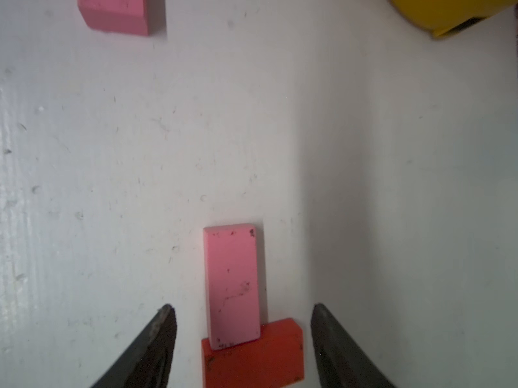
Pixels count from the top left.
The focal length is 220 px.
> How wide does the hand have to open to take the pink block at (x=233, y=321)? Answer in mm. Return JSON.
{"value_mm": 29}
